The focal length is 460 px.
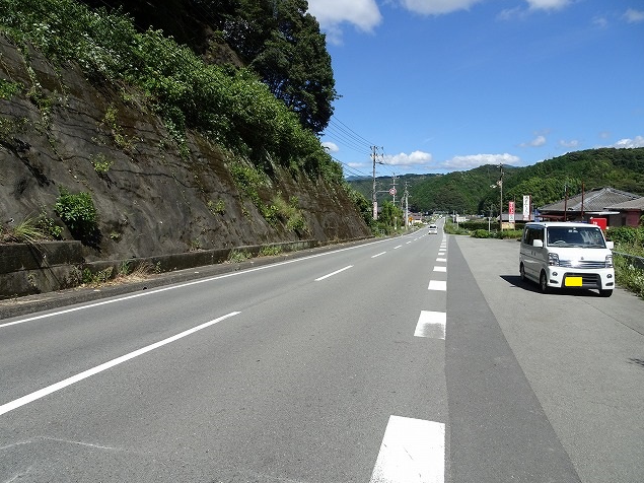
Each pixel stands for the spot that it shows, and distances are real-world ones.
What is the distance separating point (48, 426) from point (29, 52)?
12992mm

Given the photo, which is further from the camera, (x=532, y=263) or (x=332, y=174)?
(x=332, y=174)

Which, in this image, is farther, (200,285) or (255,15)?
(255,15)

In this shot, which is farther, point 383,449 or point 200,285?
point 200,285

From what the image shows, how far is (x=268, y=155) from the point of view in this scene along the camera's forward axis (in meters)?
29.5

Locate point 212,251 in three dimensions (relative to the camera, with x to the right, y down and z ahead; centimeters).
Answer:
(-381, 33, 1582)

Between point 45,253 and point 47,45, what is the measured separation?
8213 millimetres

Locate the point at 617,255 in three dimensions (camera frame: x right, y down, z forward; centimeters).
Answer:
(973, 45, 1501)

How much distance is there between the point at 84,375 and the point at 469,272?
13866 millimetres

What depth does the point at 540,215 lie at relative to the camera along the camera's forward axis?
63.5 m

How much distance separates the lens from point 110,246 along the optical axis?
11.6 m

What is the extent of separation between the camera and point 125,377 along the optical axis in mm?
4557

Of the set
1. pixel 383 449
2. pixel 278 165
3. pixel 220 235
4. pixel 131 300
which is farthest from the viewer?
pixel 278 165

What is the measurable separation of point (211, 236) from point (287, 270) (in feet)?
11.1

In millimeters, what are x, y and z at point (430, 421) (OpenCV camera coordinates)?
(881, 1462, 3703)

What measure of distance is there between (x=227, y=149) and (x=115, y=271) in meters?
13.5

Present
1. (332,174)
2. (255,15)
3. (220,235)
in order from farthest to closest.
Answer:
(332,174) → (255,15) → (220,235)

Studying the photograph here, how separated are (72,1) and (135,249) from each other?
37.6 feet

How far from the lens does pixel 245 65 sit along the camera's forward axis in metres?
36.5

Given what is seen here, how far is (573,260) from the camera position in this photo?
1060cm

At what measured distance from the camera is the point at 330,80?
42.8 meters

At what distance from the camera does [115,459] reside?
9.91 ft

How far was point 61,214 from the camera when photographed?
10255 millimetres
